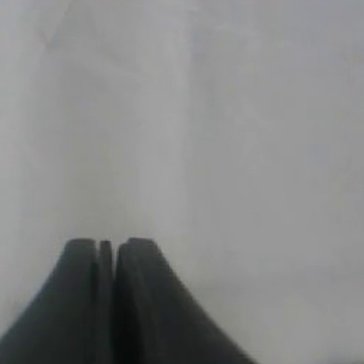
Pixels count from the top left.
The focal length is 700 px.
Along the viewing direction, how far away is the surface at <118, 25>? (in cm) 71.2 cm.
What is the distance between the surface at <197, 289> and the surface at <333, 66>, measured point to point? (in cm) 30.7 cm.
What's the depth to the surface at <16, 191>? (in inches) 27.5 in.
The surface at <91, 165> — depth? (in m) 0.731 m.
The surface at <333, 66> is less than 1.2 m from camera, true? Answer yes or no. Yes.
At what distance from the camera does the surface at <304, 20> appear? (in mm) 815 mm.
